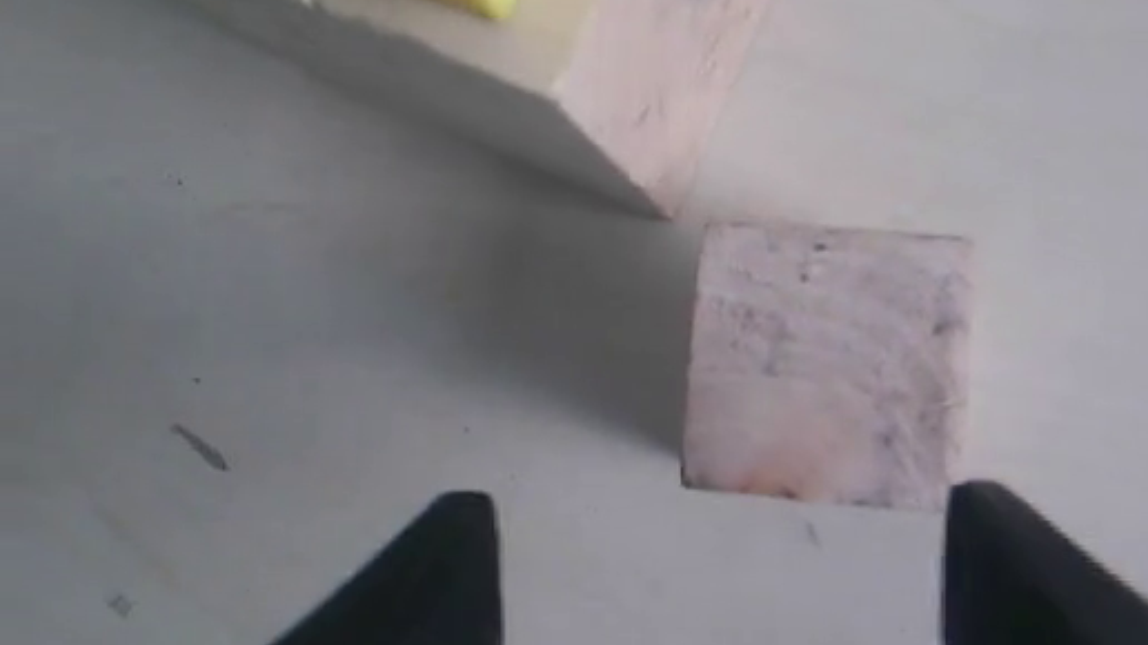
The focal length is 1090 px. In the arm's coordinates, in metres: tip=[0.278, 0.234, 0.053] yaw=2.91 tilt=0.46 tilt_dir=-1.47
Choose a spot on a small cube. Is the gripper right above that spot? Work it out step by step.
Small cube: at (828, 365)
Where the gripper would land: (753, 521)
Gap right in the picture ~ 0.010 m
Gap up in the picture ~ 0.022 m
Picture right, in the arm's axes = (cos(yaw), sin(yaw)) = (cos(2.91), sin(2.91)) = (-0.973, 0.230)
Picture up, in the arm's axes = (-sin(yaw), cos(yaw)) = (-0.230, -0.973)
Move = gap right * picture right + gap up * picture up = 0.010 * (-0.973, 0.230) + 0.022 * (-0.230, -0.973) = (-0.015, -0.019) m
Goal = tip + move = (0.278, 0.234) + (-0.015, -0.019) = (0.263, 0.215) m
Length of the move = sqrt((-0.015)**2 + (-0.019)**2) = 0.024 m
Lined up (within 0.02 m)? 0.024 >= 0.02, so no
